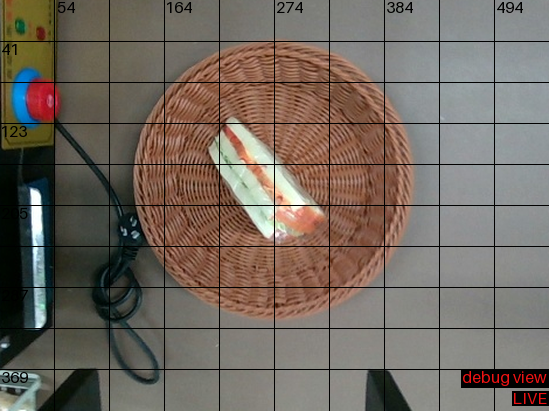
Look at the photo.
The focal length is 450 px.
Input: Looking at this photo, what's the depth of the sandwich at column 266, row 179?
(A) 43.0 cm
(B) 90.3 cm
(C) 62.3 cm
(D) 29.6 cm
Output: (A) 43.0 cm
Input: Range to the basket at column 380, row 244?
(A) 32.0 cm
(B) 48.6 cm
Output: (B) 48.6 cm
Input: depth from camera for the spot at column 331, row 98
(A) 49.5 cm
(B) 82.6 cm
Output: (A) 49.5 cm
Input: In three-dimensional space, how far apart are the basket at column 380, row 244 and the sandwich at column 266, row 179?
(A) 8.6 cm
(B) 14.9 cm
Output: (B) 14.9 cm
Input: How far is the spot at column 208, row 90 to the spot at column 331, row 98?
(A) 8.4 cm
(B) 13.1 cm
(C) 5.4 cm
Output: (B) 13.1 cm
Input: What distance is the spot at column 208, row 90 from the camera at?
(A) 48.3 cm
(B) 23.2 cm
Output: (A) 48.3 cm
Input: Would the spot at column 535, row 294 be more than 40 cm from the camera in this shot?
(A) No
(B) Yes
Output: (B) Yes
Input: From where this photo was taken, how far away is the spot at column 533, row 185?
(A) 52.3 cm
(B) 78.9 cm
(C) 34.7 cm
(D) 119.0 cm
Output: (A) 52.3 cm
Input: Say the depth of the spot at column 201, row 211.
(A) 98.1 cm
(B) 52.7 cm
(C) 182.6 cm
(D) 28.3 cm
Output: (B) 52.7 cm
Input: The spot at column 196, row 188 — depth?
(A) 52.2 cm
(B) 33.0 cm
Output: (A) 52.2 cm
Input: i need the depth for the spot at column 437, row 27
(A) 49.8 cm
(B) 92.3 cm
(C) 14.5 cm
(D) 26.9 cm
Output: (A) 49.8 cm
